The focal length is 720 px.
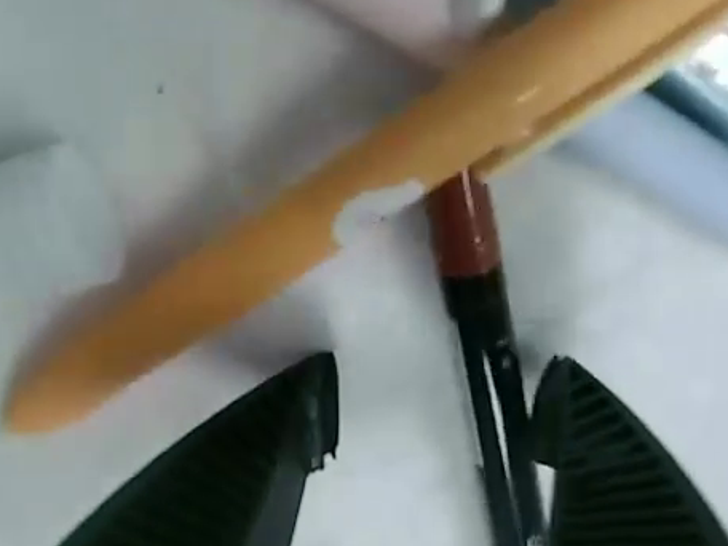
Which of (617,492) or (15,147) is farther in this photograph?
(15,147)

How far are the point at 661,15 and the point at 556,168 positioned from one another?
1.38 inches

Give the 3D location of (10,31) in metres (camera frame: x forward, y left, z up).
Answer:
(0.115, 0.057, 0.039)

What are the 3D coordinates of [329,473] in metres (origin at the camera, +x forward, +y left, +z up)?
(0.156, 0.007, -0.043)

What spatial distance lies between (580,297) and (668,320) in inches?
0.76

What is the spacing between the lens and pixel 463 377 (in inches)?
5.97

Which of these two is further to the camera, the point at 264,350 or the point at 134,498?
the point at 264,350

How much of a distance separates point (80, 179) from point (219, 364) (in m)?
0.045

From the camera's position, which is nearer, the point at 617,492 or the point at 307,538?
the point at 617,492

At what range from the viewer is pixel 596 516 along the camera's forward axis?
0.087 m

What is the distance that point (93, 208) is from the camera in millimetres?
125

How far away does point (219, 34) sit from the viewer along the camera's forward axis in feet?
0.393

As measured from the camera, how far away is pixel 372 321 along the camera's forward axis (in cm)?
14.4

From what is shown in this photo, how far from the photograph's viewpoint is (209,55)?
0.397 ft

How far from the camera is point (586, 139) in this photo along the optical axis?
0.127 metres

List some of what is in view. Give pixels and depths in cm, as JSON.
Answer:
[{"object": "thin red-brown pencil", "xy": [482, 323], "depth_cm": 13.9}]

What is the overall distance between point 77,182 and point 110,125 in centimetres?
1.2

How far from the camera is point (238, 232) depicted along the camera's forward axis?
0.122 meters
